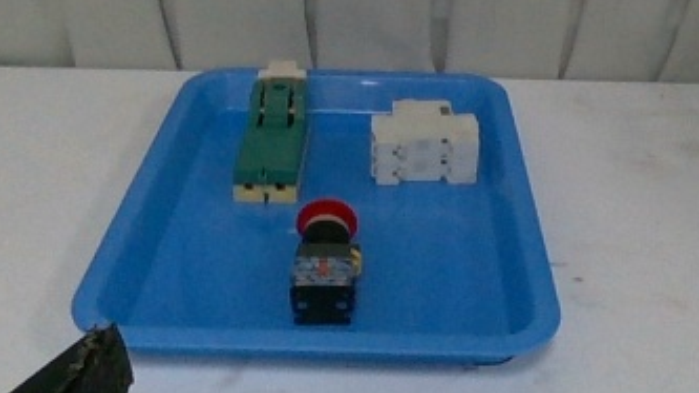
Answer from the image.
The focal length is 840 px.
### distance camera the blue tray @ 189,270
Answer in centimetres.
52.7 centimetres

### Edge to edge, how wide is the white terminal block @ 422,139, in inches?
3.0 inches

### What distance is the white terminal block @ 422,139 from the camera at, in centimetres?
59.6 centimetres

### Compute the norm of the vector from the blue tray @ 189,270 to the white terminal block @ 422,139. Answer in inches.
7.3 inches

